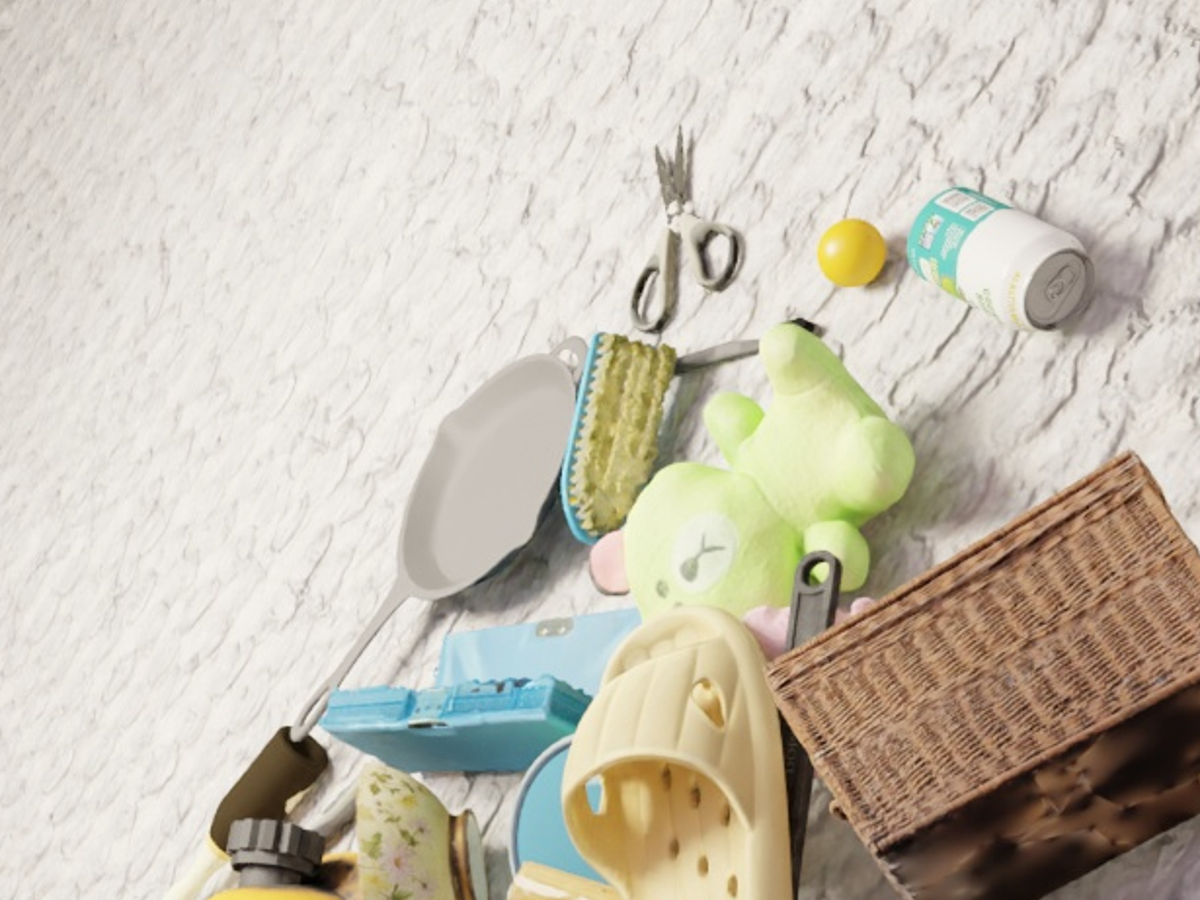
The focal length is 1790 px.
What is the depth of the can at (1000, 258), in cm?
95.9
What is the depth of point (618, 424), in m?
1.133
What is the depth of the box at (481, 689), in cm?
114.4
